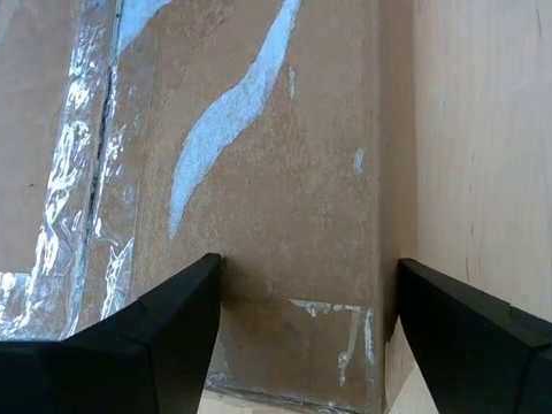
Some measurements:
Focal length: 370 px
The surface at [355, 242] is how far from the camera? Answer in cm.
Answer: 9.1 centimetres
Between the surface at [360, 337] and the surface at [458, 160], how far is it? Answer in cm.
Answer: 11.6 centimetres
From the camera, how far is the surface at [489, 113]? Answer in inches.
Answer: 6.6 inches
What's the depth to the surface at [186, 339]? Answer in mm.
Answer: 74 millimetres
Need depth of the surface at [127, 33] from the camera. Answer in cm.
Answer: 14.0 centimetres
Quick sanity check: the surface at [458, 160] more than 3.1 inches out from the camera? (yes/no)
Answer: yes
